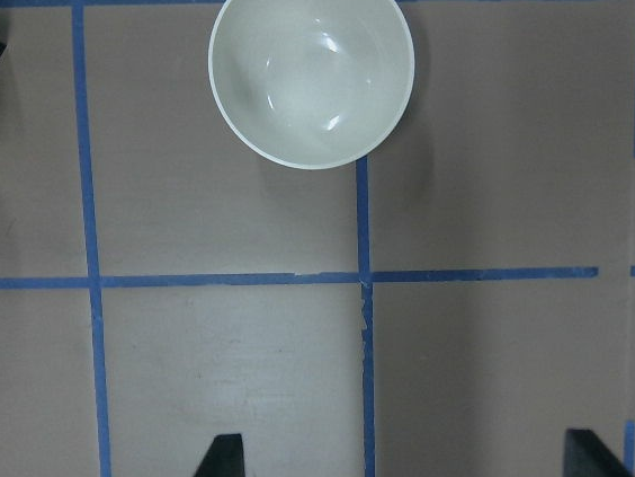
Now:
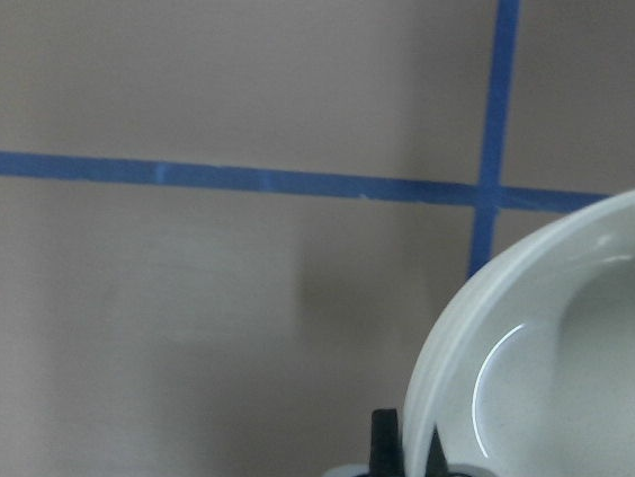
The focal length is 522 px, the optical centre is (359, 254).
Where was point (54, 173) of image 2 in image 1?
[145, 3]
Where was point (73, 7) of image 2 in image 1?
out of view
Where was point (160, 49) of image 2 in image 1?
out of view
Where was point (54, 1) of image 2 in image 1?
out of view
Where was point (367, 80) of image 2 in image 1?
out of view
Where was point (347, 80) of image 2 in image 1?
out of view
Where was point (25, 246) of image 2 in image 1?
[133, 40]
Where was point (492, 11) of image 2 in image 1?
out of view
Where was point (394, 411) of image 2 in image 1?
on the gripper
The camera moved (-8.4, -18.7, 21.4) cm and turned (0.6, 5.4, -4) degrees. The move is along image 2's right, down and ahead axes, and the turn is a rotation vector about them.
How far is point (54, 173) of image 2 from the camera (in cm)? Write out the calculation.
In image 1: (145, 3)
Lens distortion: small
Corrected for the turn = (145, 3) rotated by (-0.6, -5.4, 4) degrees = (105, -17)
Parallax in y = -17 − 173 = -190 px
Pixels from centre = -17 − 254 = -271 px
Depth = (focal length × move down − pixels from centre × move ahead) ÷ parallax = (522 × (-18.7) − (-271) × 21.4) ÷ (-190) = (-9761.4 − (-5799.4)) ÷ (-190) = -3962 ÷ (-190) = 20.9 cm
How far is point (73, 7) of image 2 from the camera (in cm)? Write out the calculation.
In image 1: out of view, so can't triangulate
Depth by eye ≈ 20.4 cm
